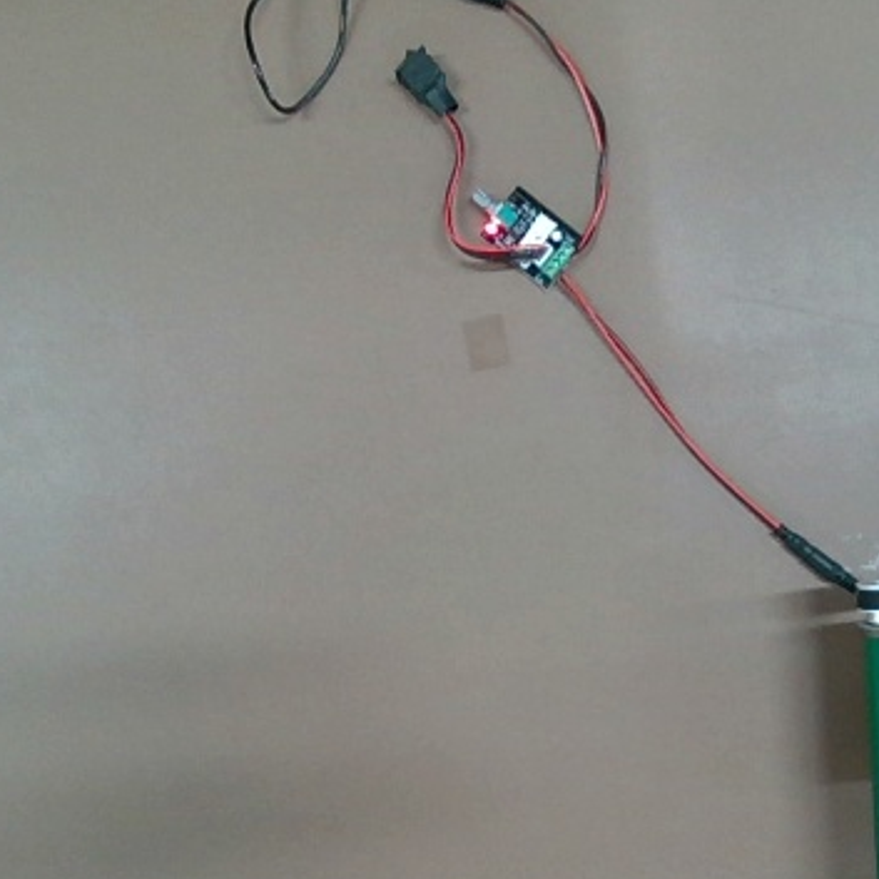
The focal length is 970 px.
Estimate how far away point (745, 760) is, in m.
0.573
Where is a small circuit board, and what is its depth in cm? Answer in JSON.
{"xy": [516, 222], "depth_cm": 54.0}
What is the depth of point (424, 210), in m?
0.548
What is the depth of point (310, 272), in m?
0.553
